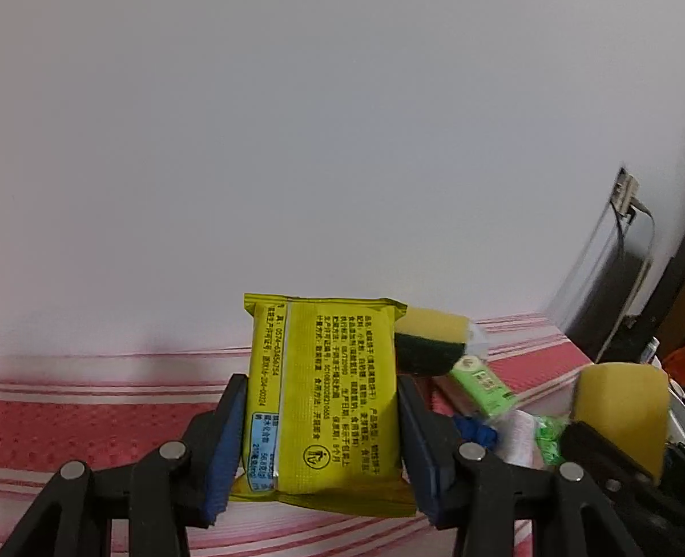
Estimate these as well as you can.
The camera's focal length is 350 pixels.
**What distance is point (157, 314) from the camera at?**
The camera is 8.9 in from point (157, 314).

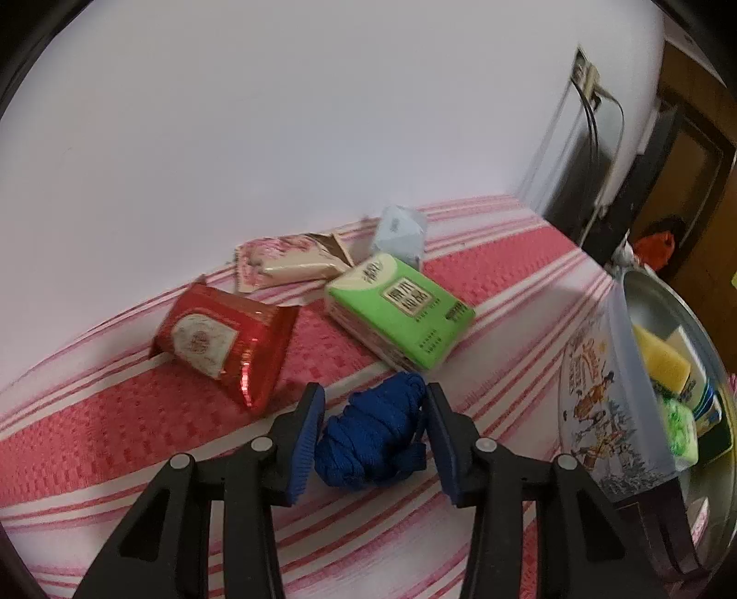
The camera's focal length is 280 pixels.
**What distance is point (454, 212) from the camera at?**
The camera is 10.5 in from point (454, 212).

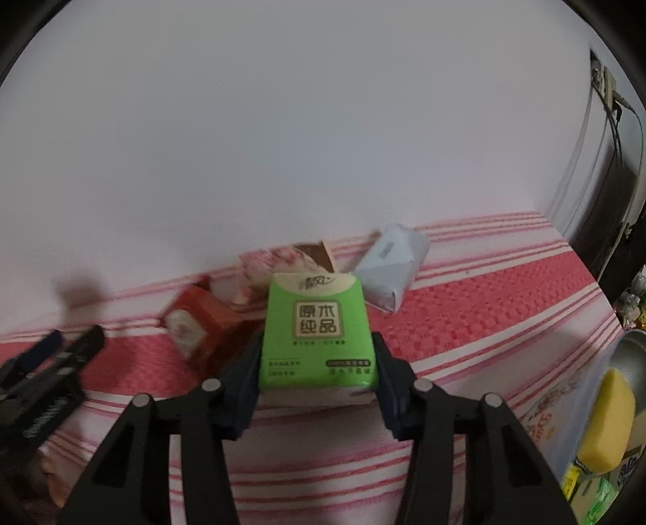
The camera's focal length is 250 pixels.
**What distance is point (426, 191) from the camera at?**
The camera is 7.1 in from point (426, 191).

